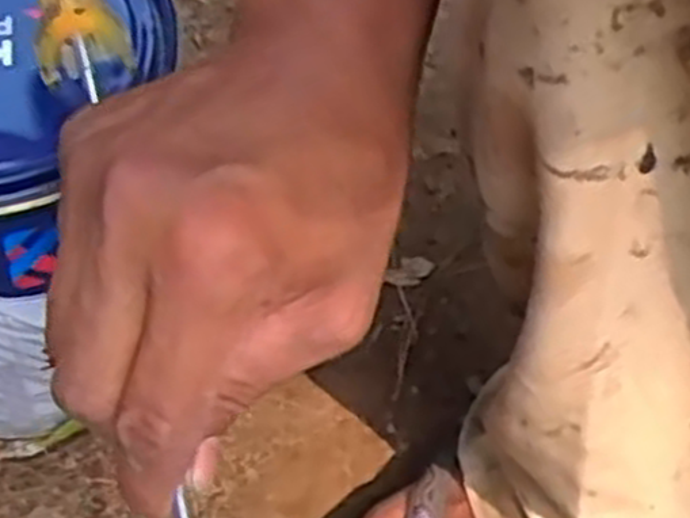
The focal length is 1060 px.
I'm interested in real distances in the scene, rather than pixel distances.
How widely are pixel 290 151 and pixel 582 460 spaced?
163 millimetres

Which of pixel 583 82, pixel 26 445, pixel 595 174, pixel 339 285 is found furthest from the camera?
pixel 26 445

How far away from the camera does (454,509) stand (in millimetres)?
483

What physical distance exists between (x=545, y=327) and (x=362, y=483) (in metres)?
0.261

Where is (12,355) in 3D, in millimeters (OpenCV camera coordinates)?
(-144, 42, 452)

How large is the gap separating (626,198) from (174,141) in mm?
111

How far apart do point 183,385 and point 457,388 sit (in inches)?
12.97

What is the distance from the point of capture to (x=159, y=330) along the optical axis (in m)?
0.253

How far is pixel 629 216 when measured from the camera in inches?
10.44

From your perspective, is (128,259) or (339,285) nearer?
(128,259)

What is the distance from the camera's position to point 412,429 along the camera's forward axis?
1.811 ft

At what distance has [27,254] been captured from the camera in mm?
395

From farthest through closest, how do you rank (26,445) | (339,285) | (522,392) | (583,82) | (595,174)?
(26,445) > (522,392) > (339,285) > (595,174) > (583,82)

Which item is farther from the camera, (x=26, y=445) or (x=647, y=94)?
(x=26, y=445)

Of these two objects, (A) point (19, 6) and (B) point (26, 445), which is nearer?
(A) point (19, 6)

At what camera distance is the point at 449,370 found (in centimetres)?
57.7

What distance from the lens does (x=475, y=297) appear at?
0.611 m

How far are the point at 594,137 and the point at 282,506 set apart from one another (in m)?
0.330

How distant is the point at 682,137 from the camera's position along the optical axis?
9.48 inches

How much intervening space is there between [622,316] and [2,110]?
0.235 m

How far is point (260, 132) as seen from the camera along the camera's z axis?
0.882 feet

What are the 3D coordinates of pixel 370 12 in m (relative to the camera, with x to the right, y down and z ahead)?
(0.007, -0.069, 0.304)

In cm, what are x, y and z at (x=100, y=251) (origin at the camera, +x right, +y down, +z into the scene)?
(-6.0, -0.2, 25.7)
